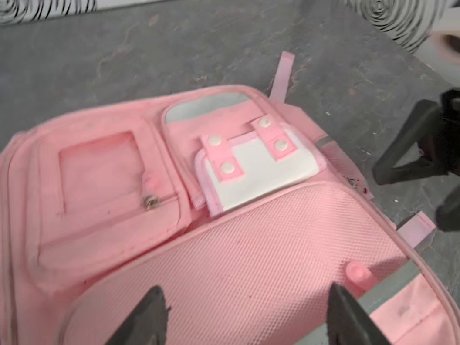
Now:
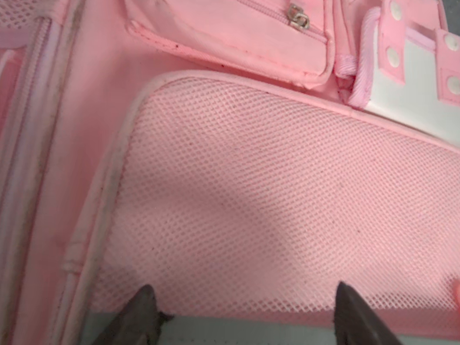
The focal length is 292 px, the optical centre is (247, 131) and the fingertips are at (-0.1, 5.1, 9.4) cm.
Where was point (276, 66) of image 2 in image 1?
[145, 243]
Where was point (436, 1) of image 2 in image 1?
[249, 99]
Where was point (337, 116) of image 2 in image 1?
[197, 237]
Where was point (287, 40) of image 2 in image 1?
[147, 222]
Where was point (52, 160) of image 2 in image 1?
out of view
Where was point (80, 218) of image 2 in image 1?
out of view
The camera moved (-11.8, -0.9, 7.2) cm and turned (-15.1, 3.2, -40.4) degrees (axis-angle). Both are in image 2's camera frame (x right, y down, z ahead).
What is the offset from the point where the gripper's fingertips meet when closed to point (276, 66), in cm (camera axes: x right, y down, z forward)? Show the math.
Same point in image 1: (145, 243)
Lens distortion: small
With the camera's turn undone = (145, 243) rotated by (15.1, -3.2, 40.4) degrees = (108, 73)
Parallax in x = 108 - 276 = -168 px
Pixels from centre = 108 - 247 = -139 px
Depth = (focal length · move right - pixels from centre · move ahead) / parallax = (292 · (-11.8) - (-139) · 7.2) / (-168) = (-3445.6 - (-1000.8)) / (-168) = -2444.8 / (-168) = 14.6 cm
Right of the camera ≈ 1.4 cm
Down from the camera ≈ -3.0 cm
From the fingertips = (right, down, depth) - fingertips = (1.4, -3.0, 14.6) - (-0.1, 5.1, 9.4) = (1.5, -8.1, 5.2) cm
Between the fingers? no
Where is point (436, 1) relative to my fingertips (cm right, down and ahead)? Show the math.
Same point in image 1: (249, 99)
Lens distortion: small
With the camera's turn undone = (249, 99) rotated by (15.1, -3.2, 40.4) degrees = (282, 28)
Parallax in x = 282 - 436 = -154 px
Pixels from centre = 282 - 247 = 35 px
Depth = (focal length · move right - pixels from centre · move ahead) / parallax = (292 · (-11.8) - 35 · 7.2) / (-154) = (-3445.6 - 252) / (-154) = -3697.6 / (-154) = 24.0 cm
Right of the camera ≈ 15.5 cm
Down from the camera ≈ -10.0 cm
From the fingertips = (right, down, depth) - fingertips = (15.5, -10.0, 24.0) - (-0.1, 5.1, 9.4) = (15.6, -15.1, 14.6) cm
Between the fingers? no
